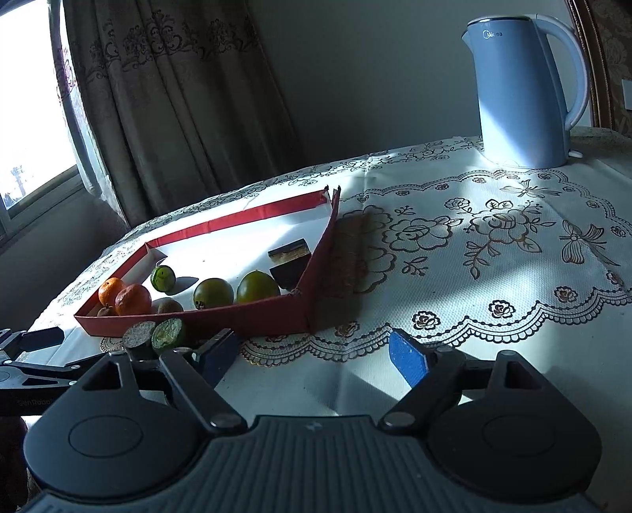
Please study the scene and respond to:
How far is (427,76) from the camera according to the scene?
86.6cm

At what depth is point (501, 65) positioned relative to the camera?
0.27 meters

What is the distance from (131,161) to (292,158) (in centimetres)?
75.7

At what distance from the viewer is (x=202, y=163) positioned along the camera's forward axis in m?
0.94

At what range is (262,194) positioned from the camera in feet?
1.78

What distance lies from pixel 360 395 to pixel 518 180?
1.082 ft

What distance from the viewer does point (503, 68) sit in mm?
275

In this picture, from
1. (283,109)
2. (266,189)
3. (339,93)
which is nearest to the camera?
(266,189)

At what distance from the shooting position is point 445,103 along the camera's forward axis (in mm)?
894

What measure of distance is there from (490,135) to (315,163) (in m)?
1.03

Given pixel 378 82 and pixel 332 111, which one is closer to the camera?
pixel 378 82

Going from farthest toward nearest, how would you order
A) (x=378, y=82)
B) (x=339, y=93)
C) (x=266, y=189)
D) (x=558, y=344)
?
(x=339, y=93)
(x=378, y=82)
(x=266, y=189)
(x=558, y=344)

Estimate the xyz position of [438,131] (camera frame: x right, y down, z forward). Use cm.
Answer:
(47.6, -50.1, 97.1)

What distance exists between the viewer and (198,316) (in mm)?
205

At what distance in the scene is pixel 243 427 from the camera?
0.185ft

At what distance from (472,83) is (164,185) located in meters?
1.11

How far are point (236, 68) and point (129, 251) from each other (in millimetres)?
931

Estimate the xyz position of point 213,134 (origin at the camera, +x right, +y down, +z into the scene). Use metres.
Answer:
(-0.356, -0.460, 0.948)

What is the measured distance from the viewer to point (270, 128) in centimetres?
121.6

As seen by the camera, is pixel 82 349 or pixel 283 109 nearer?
pixel 82 349

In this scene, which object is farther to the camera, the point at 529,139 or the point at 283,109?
the point at 283,109

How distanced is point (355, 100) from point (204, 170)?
0.65m

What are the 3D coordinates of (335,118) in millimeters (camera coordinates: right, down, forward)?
(97, -615, 1148)
